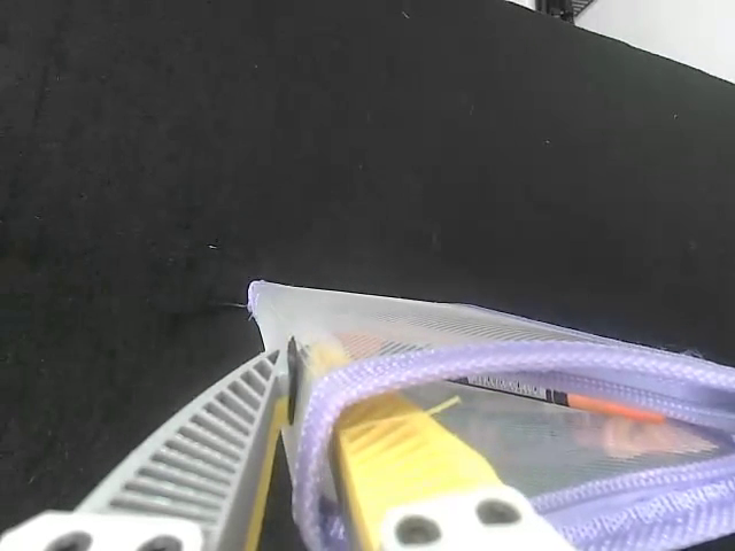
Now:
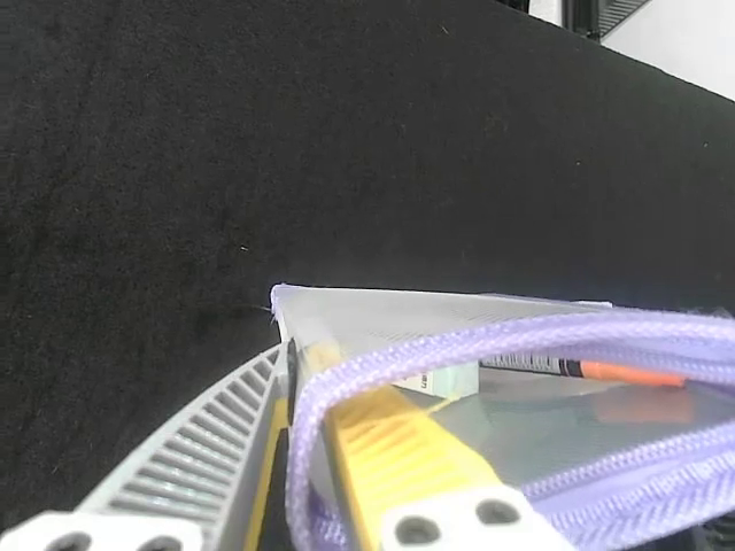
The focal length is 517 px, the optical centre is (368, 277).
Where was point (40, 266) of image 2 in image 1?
[4, 277]
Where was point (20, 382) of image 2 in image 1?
out of view
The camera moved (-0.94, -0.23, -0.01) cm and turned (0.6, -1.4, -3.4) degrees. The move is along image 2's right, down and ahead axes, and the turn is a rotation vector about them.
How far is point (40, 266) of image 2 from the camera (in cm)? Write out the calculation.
Match in image 1: (4, 277)
Lens distortion: small
Without the rotation = (4, 277) rotated by (-0.6, 1.4, 3.4) degrees = (23, 262)
Shift in x = 23 - 40 = -17 px
Pixels from centre = 23 - 368 = -345 px
Depth = (focal length * move right - pixels from centre * move ahead) / shift = (517 * (-0.94) - (-345) * (-0.01)) / (-17) = (-485.98 - 3.45) / (-17) = -489.43 / (-17) = 28.8 cm
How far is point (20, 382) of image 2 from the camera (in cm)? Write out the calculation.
Match in image 1: out of view, so can't triangulate
Depth by eye ~ 26.5 cm
